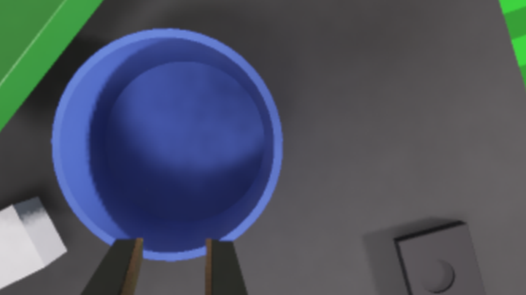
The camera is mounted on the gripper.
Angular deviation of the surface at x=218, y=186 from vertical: 90 degrees
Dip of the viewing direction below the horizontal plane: 87 degrees
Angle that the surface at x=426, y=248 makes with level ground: 0 degrees
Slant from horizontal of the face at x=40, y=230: 90 degrees
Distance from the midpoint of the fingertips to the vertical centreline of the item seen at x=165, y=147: 0.030 metres
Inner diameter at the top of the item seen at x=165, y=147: 0.096 metres
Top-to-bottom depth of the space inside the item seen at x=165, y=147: 0.079 metres
